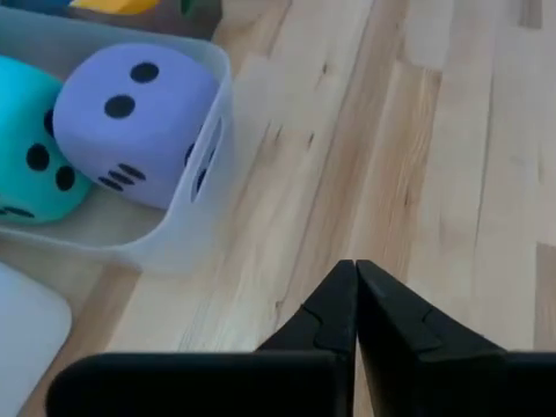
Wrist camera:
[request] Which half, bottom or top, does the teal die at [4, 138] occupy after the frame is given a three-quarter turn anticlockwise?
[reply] top
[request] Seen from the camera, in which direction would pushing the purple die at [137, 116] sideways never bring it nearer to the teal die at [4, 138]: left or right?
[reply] right
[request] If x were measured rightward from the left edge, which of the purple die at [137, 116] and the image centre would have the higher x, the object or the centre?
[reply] the centre
